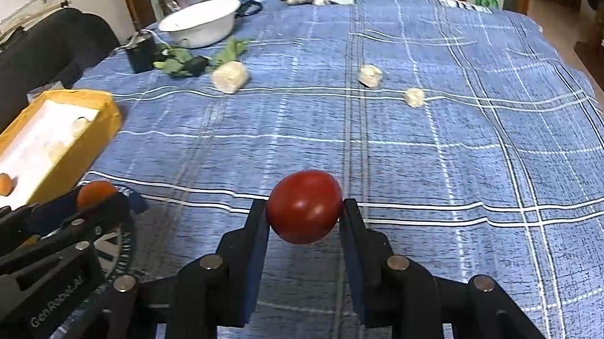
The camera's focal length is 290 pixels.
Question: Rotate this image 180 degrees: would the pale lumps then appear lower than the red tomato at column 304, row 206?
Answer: yes

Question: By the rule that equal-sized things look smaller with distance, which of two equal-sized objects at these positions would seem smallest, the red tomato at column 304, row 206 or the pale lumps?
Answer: the pale lumps

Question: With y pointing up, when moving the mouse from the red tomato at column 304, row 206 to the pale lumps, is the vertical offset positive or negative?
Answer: positive

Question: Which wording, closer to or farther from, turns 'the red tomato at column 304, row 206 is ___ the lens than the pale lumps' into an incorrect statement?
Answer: farther from

